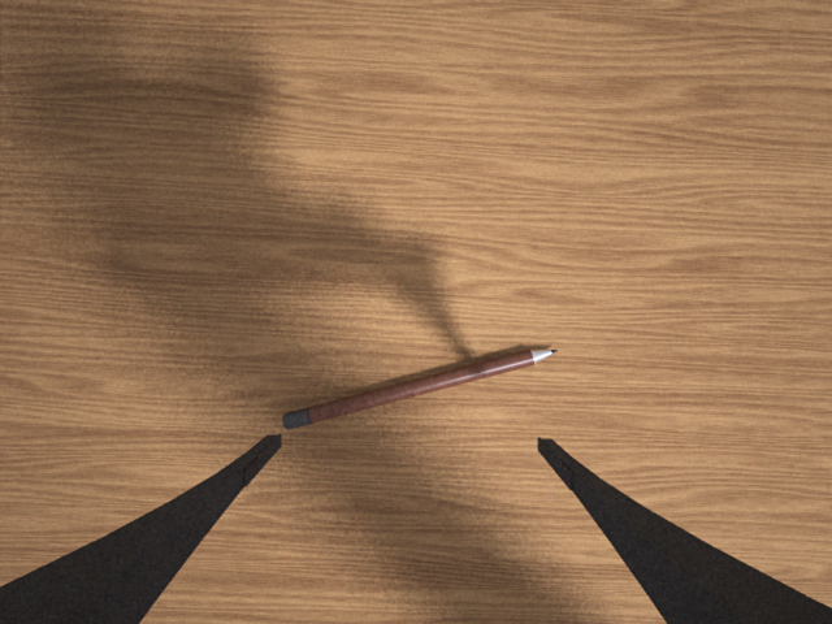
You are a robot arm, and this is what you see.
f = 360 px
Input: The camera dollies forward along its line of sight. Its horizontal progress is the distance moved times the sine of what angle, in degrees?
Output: 5°.
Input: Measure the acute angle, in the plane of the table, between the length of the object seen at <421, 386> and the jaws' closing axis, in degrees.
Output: 16°.
